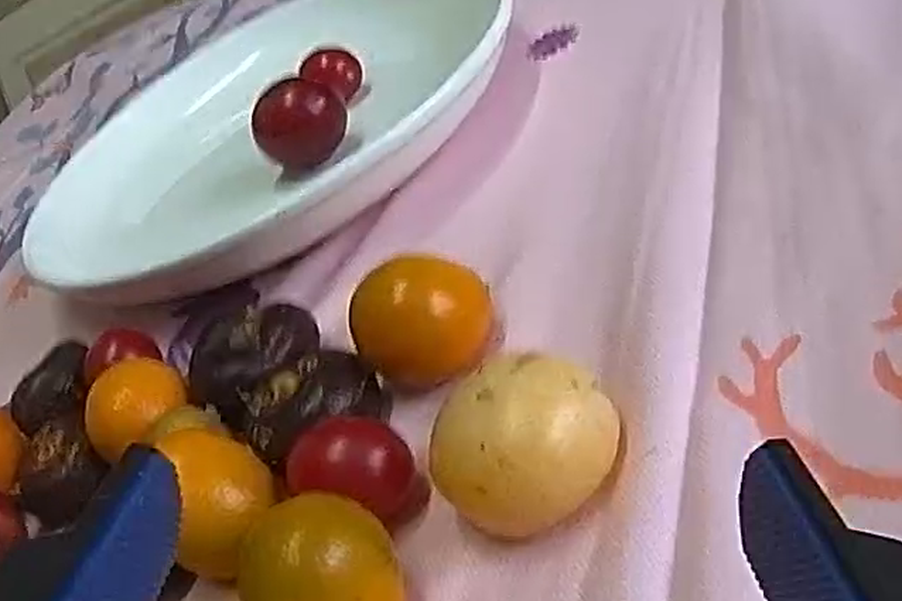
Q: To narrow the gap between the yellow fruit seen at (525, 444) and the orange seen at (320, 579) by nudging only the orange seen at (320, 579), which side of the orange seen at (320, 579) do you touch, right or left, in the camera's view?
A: Left
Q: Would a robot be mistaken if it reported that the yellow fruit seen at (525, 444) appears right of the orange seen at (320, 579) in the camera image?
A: No
